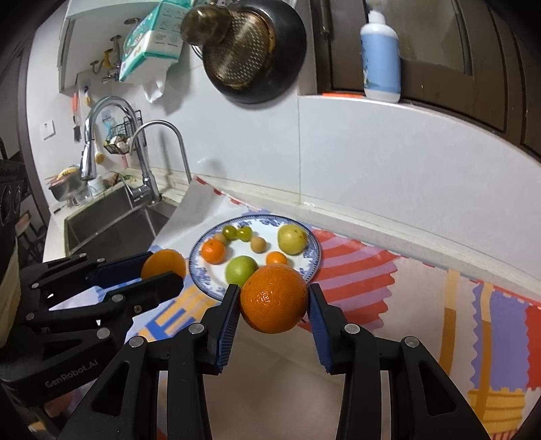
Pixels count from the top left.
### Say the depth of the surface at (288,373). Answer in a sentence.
From the viewpoint of this photo, the surface at (288,373) is 7.5 inches away.

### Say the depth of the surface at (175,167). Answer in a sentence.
From the viewpoint of this photo, the surface at (175,167) is 24.2 inches away.

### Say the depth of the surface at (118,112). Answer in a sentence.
From the viewpoint of this photo, the surface at (118,112) is 26.0 inches away.

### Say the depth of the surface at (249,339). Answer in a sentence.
From the viewpoint of this photo, the surface at (249,339) is 9.0 inches away.

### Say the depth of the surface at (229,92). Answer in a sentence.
From the viewpoint of this photo, the surface at (229,92) is 12.4 inches away.

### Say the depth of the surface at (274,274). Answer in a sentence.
From the viewpoint of this photo, the surface at (274,274) is 4.0 inches away.

